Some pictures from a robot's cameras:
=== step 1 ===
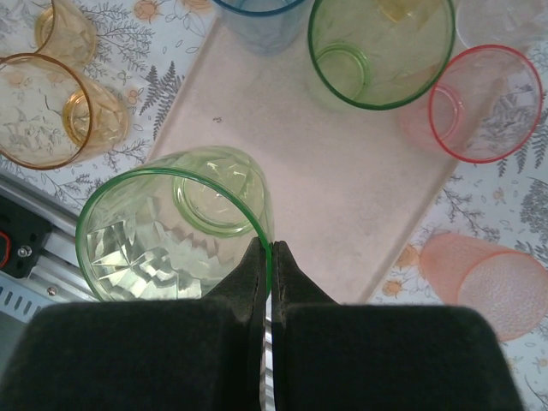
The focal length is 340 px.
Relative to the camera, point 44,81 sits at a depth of 33 cm.
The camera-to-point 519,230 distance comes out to 36 cm.
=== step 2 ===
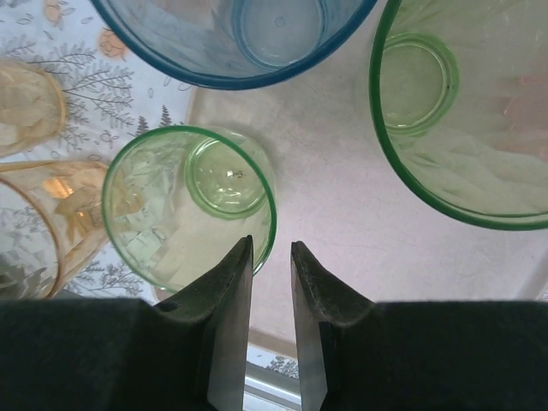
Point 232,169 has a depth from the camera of 24 cm.
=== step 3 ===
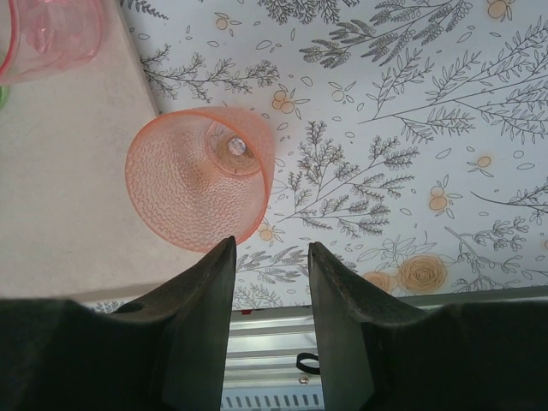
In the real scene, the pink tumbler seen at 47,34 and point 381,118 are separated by 22 cm, point to point.
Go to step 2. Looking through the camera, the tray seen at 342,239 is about 25 cm away.
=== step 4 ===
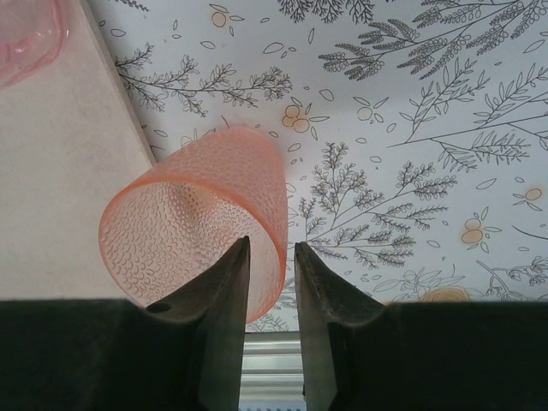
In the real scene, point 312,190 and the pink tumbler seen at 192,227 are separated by 8 cm, point to point.
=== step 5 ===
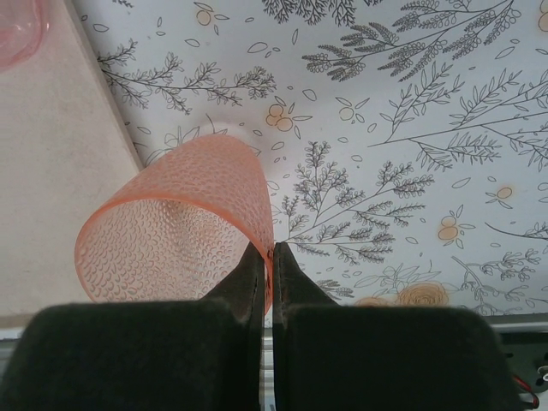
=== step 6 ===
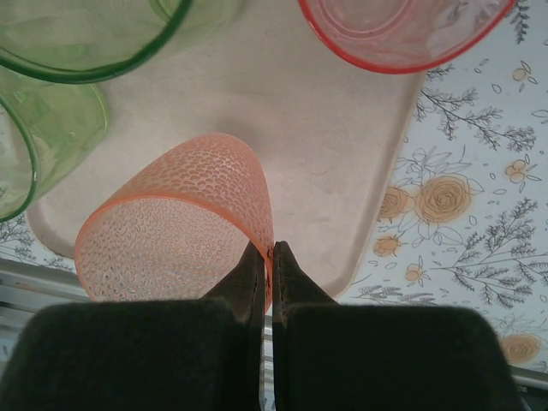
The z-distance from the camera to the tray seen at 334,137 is 23 cm.
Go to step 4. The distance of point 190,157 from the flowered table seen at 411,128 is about 13 cm.
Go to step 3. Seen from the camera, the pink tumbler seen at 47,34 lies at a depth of 19 cm.
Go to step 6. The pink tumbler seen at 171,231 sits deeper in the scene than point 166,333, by 13 cm.
